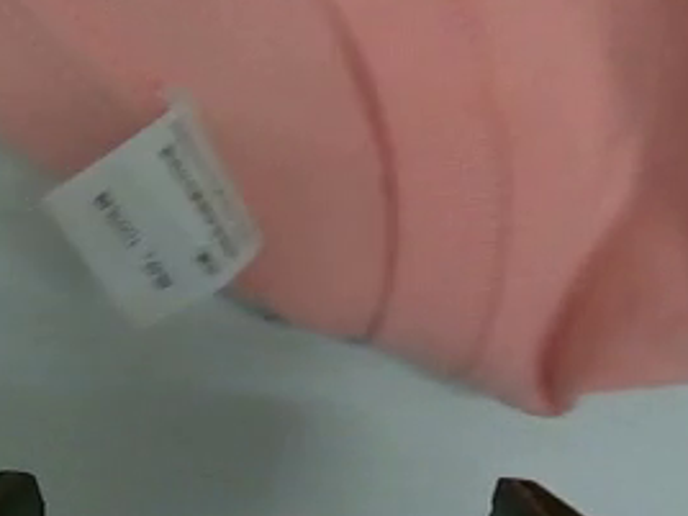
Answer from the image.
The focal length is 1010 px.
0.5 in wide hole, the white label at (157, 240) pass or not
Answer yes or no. No.
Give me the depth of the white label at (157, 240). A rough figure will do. ~7 in.
